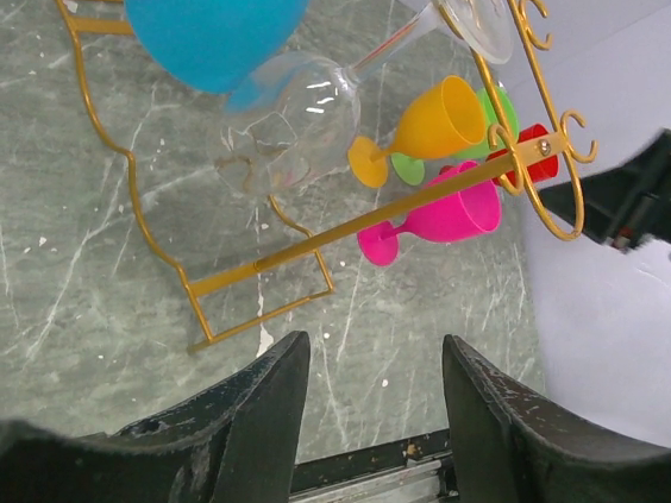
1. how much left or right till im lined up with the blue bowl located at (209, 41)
Left: 94 millimetres.
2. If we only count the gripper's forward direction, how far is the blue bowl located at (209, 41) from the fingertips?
175 millimetres.
